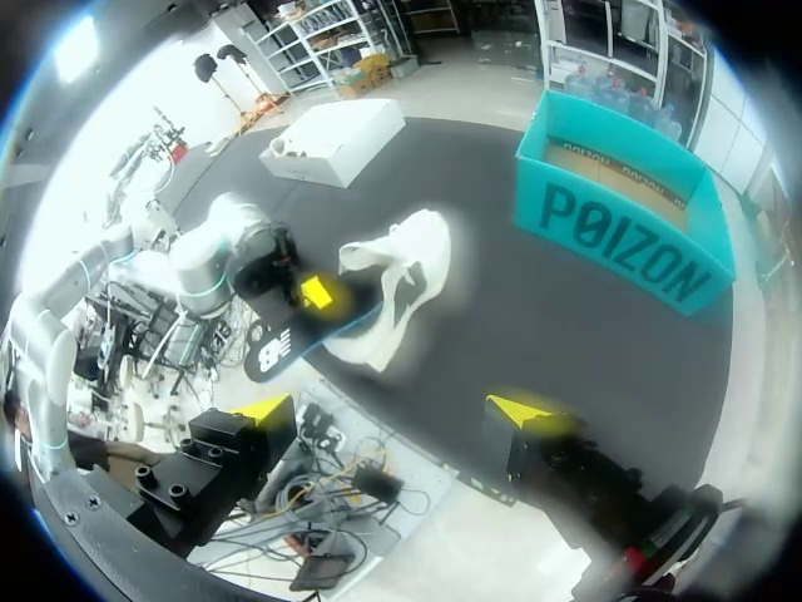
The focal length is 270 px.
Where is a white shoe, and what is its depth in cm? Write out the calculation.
Pixel: (416, 247)
Opposite edges: (375, 368), (400, 225)
Apparent span = sqrt((400 - 375)^2 + (368 - 225)^2) = 145 px
Actual span ≈ 22.2 cm
Depth = focal length * actual span / apparent span = 270 * 22.2 / 145 = 41.3 cm
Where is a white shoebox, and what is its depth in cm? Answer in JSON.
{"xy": [335, 138], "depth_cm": 56.0}
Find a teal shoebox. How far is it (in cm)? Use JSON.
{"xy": [597, 203], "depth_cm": 25.8}
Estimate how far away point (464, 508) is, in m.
0.836
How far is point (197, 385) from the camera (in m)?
1.624
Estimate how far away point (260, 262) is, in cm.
34.6
